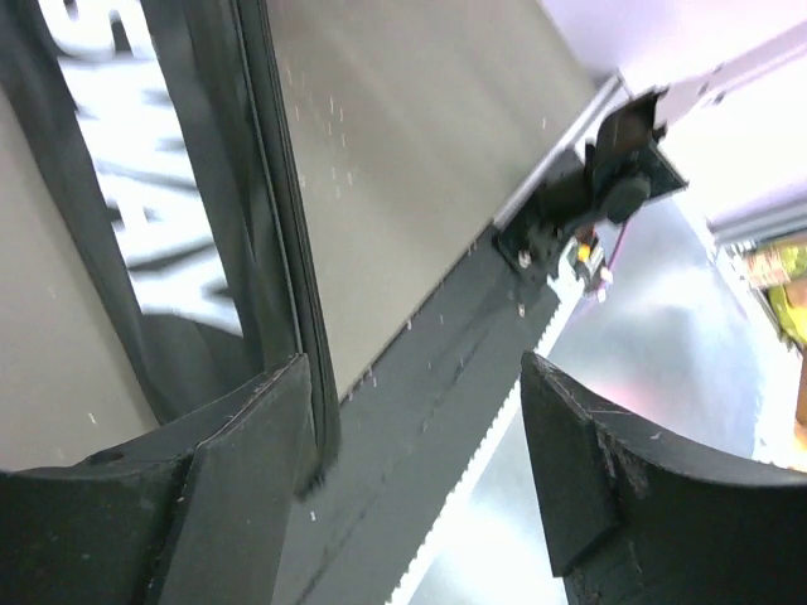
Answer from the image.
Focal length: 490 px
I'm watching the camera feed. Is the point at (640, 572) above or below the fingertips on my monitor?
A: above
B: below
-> B
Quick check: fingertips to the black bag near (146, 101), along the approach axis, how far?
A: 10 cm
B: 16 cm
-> B
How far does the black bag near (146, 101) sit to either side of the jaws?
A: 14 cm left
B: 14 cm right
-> A
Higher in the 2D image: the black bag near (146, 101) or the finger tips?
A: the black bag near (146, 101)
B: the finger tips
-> A
